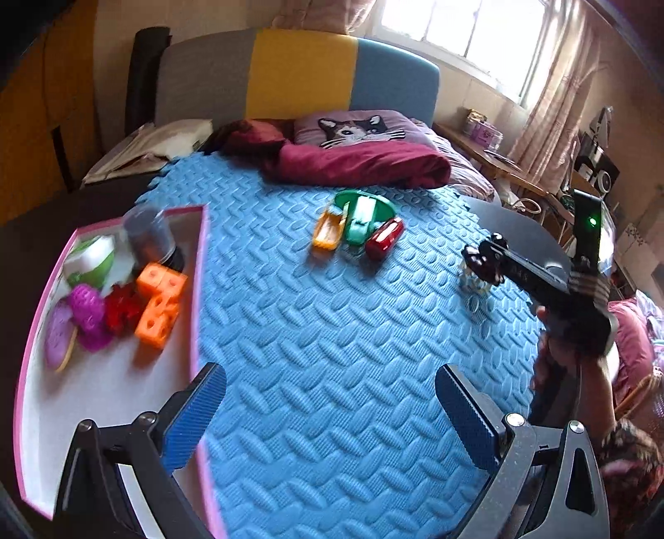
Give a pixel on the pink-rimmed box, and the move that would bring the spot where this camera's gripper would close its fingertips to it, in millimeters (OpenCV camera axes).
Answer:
[195, 290], offset (-97, -34, 36)

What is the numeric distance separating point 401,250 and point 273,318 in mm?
169

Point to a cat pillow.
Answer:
(353, 129)

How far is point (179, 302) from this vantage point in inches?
7.02

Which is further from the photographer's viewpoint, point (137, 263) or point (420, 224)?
point (420, 224)

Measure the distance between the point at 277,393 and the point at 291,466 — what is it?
0.173ft

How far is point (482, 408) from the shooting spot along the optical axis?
0.231ft

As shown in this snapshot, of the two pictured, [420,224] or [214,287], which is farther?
[420,224]

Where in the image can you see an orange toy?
(328, 228)

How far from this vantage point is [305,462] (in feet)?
0.451

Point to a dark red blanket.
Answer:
(357, 162)

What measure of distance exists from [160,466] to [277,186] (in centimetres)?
34.3

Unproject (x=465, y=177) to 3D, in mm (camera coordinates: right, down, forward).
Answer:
(356, -297, 557)

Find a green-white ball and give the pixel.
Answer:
[93,259]

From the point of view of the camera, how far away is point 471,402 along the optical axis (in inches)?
2.96

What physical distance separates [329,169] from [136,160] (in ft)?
1.457

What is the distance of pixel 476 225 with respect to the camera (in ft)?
1.252

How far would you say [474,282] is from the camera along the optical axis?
0.912 ft

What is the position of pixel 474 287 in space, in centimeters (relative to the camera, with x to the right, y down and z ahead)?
(17.5, -0.3, 27.4)

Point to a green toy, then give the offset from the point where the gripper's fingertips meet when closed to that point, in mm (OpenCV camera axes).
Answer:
[359, 216], offset (31, -112, 127)

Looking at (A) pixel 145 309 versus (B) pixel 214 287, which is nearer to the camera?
(A) pixel 145 309

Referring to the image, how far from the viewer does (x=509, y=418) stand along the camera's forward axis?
6.2cm

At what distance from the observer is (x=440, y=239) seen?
0.321m
